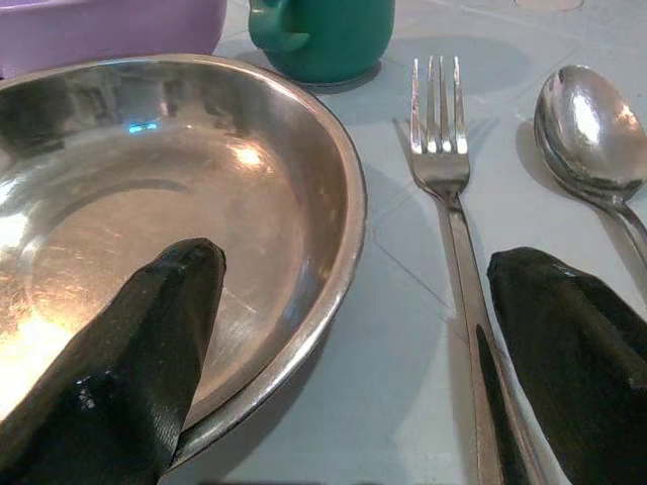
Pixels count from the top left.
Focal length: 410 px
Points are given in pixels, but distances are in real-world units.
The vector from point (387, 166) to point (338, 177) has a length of 52 millimeters.
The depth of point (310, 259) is 135 millimeters.
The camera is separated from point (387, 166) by 175 millimeters.
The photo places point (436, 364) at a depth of 112 millimeters.
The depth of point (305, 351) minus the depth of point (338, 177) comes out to -42 millimeters.
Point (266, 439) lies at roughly 102 millimeters from the camera.
